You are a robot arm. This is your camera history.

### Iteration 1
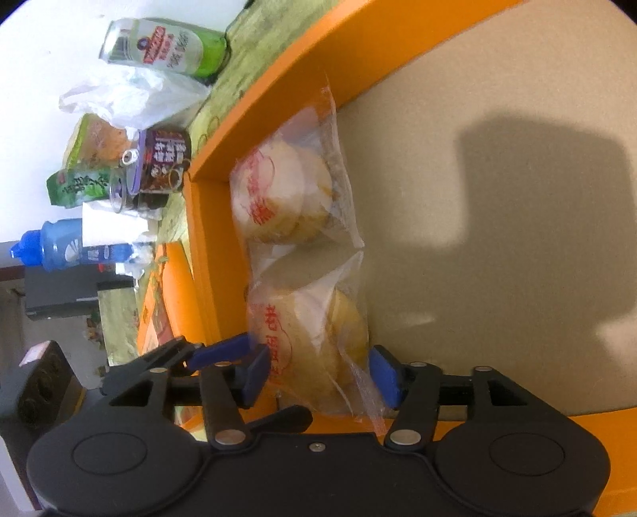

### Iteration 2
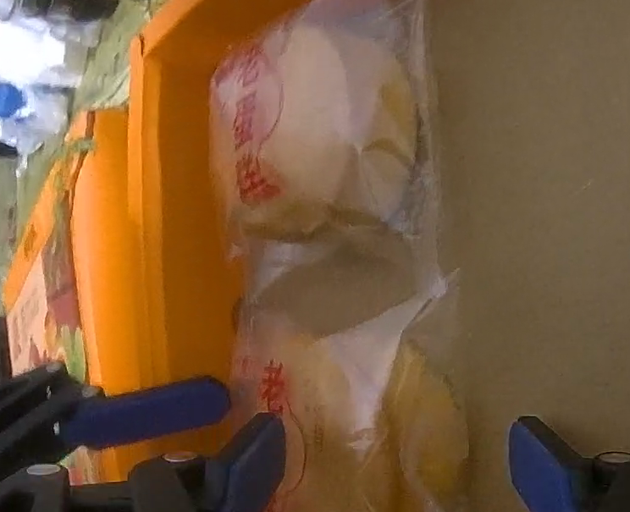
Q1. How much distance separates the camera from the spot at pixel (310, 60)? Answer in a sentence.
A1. Looking through the camera, the spot at pixel (310, 60) is about 6.5 inches away.

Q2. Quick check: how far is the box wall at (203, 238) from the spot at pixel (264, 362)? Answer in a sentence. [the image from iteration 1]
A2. The distance separating the box wall at (203, 238) and the spot at pixel (264, 362) is roughly 6.1 inches.

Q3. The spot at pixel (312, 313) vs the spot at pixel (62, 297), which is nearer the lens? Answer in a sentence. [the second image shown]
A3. In the depth comparison of the spot at pixel (312, 313) and the spot at pixel (62, 297), the closer one is the spot at pixel (312, 313).

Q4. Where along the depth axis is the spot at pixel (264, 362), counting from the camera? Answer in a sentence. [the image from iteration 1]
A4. The distance between the camera and the spot at pixel (264, 362) comes out to 4.7 inches.

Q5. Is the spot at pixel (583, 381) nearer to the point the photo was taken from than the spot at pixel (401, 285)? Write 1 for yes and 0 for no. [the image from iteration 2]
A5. 1

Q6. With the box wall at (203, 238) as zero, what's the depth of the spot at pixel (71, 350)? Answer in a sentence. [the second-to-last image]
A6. Measured from the camera, the spot at pixel (71, 350) sits behind the box wall at (203, 238) by 111.3 inches.

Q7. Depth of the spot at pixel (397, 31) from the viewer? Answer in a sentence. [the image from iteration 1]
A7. The range from the camera to the spot at pixel (397, 31) is 4.4 inches.

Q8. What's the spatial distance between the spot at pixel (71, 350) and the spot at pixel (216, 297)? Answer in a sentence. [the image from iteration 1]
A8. The spot at pixel (71, 350) and the spot at pixel (216, 297) sit about 180.1 inches from each other.

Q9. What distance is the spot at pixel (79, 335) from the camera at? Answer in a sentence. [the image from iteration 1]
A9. Relative to the camera, the spot at pixel (79, 335) sits at a depth of 125.6 inches.

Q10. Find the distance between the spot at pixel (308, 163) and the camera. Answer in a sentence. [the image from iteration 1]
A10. Relative to the camera, the spot at pixel (308, 163) sits at a depth of 6.2 inches.

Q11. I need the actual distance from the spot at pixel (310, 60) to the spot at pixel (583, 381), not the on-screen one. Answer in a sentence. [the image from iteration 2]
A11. From the spot at pixel (310, 60) to the spot at pixel (583, 381) it is 4.3 inches.

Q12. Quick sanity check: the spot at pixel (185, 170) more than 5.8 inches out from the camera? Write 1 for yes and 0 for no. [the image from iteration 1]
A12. 1

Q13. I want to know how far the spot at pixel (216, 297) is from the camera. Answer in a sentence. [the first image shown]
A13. Judging by eye, the spot at pixel (216, 297) is 9.2 inches from the camera.

